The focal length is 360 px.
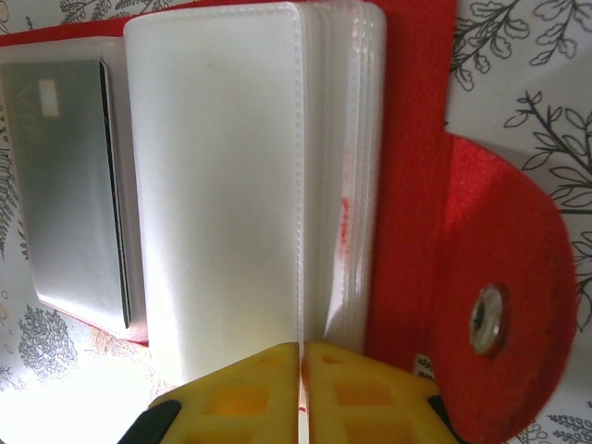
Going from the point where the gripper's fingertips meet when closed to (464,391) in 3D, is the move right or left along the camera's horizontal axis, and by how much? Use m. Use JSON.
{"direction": "right", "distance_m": 0.028}

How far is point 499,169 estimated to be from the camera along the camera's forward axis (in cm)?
6.4

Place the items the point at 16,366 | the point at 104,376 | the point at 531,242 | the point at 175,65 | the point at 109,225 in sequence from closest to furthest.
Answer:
the point at 531,242
the point at 175,65
the point at 109,225
the point at 104,376
the point at 16,366

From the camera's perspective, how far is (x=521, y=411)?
0.05m

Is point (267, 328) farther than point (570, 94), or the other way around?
point (267, 328)

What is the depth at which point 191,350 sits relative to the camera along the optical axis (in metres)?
0.10

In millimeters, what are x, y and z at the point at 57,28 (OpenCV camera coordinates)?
(-81, -65, 120)

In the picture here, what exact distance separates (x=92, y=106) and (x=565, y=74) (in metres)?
0.11

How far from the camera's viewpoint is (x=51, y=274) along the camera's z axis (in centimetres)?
13.4

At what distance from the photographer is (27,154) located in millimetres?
126

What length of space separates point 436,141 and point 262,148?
35 millimetres

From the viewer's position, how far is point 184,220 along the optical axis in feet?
0.30

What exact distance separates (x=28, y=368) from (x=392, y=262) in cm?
20.6

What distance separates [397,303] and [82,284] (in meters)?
0.11

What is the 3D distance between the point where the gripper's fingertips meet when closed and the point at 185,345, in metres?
0.03

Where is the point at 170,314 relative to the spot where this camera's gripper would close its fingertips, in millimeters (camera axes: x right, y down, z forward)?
(-37, -10, 8)

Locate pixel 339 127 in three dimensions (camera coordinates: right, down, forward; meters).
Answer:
(0.008, -0.019, 0.073)

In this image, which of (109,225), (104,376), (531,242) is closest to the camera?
(531,242)

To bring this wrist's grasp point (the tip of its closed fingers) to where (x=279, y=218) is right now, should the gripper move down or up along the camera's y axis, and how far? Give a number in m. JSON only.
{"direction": "up", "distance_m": 0.036}

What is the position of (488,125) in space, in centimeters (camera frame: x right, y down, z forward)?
(3.6, -1.8, 6.8)

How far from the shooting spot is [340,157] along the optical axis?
0.245 ft

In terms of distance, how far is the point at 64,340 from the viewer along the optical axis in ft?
0.53

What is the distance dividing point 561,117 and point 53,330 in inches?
7.99

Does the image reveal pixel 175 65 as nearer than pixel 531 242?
No

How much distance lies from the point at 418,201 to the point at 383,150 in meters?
0.01

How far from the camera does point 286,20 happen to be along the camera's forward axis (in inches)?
2.64
